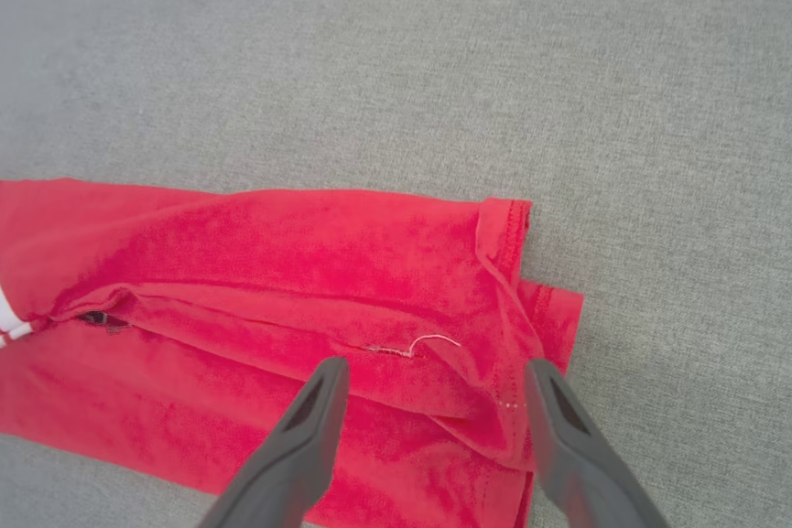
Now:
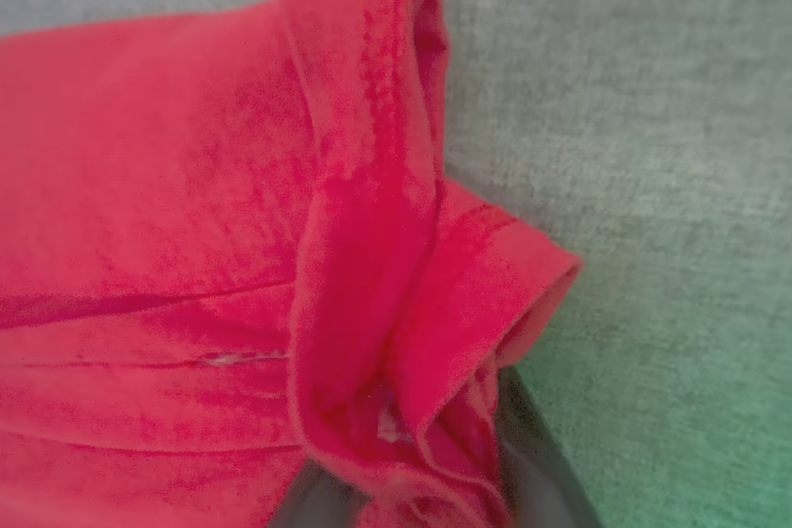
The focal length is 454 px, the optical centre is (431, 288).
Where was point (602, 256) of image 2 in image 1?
[588, 312]
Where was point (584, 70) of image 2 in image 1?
[582, 244]
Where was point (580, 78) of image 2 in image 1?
[580, 246]
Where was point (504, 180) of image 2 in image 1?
[550, 280]
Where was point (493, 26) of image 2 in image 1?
[549, 224]
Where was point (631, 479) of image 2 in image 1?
[599, 411]
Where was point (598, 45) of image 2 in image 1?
[588, 236]
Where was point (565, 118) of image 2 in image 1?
[574, 260]
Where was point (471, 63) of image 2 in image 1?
[539, 235]
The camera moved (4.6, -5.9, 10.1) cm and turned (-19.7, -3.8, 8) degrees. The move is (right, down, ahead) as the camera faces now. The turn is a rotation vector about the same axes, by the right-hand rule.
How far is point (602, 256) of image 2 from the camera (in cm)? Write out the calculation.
In image 1: (588, 312)
Lens distortion: small
Without the rotation = (588, 312) rotated by (19.7, 3.8, -8) degrees = (622, 124)
Shift in y = 124 - 256 = -132 px
Pixels from centre = 124 - 288 = -164 px
Depth = (focal length * move down - pixels from centre * move ahead) / shift = (454 * (-5.9) - (-164) * 10.1) / (-132) = (-2678.6 - (-1656.4)) / (-132) = -1022.2 / (-132) = 7.7 cm
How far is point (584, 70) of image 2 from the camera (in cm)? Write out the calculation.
In image 1: (582, 244)
Lens distortion: small
Without the rotation = (582, 244) rotated by (19.7, 3.8, -8) degrees = (615, 44)
Shift in x = 615 - 584 = 31 px
Pixels from centre = 615 - 431 = 184 px
Depth = (focal length * move right - pixels from centre * move ahead) / shift = (454 * 4.6 - 184 * 10.1) / 31 = (2088.4 - 1858.4) / 31 = 230 / 31 = 7.4 cm
